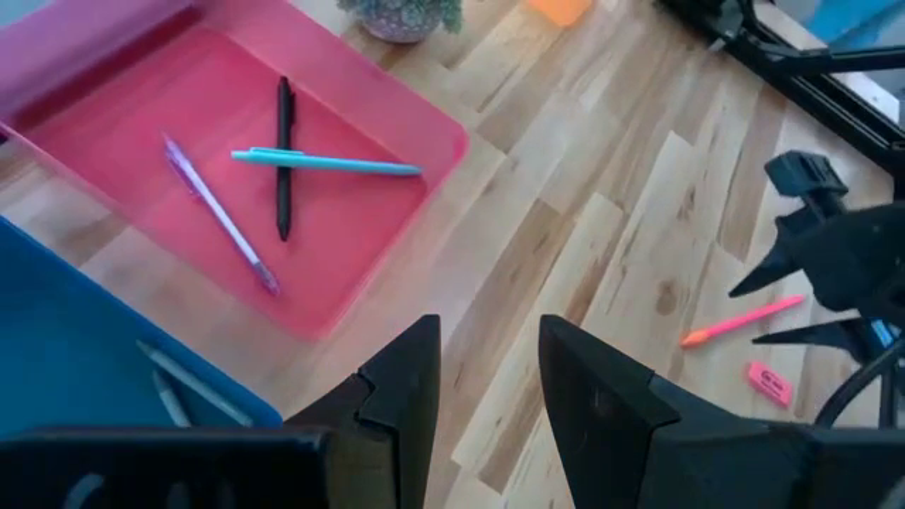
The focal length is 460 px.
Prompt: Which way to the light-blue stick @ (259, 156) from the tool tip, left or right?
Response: Left.

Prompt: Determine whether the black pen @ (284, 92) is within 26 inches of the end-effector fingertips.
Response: Yes.

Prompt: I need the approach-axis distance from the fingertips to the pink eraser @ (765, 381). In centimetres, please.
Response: 26.1 centimetres.

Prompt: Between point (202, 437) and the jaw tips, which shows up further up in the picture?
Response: The jaw tips.

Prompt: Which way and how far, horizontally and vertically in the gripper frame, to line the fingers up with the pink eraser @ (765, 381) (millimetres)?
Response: Right by 276 millimetres, then down by 195 millimetres.

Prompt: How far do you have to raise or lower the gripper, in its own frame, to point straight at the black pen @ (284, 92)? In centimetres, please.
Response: Up by 5.6 centimetres.

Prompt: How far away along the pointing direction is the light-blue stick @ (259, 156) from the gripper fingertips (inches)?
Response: 9.5 inches.

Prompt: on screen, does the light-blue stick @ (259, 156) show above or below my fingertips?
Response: Above.

